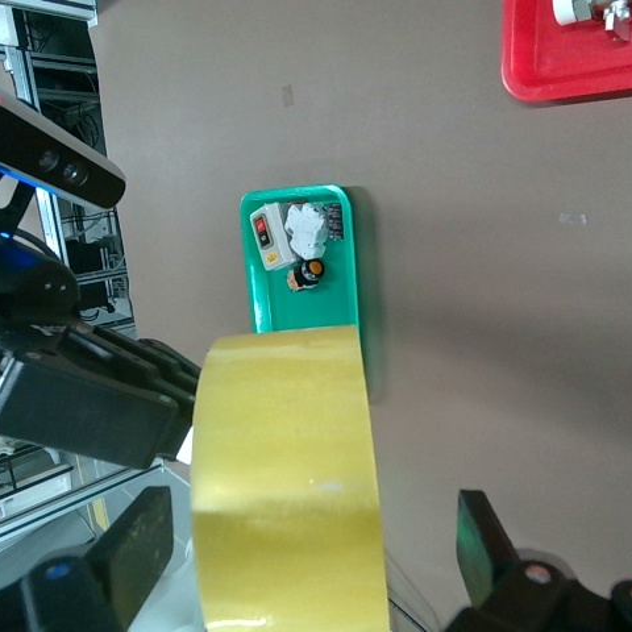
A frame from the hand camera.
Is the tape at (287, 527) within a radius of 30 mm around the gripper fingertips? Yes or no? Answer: Yes.
